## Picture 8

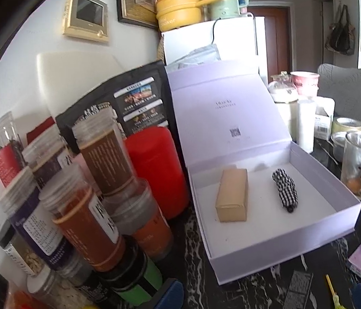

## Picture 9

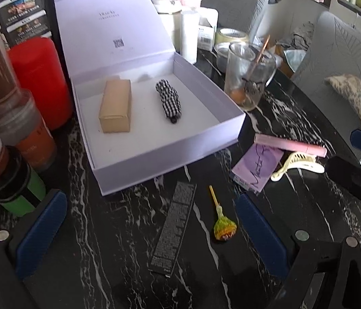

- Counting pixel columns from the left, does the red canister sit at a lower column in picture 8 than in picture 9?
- No.
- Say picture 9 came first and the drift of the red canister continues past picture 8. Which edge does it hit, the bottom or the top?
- The bottom.
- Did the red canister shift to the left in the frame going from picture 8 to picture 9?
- Yes.
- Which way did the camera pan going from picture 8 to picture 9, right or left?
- Right.
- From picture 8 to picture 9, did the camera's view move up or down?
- Down.
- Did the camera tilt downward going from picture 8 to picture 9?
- Yes.
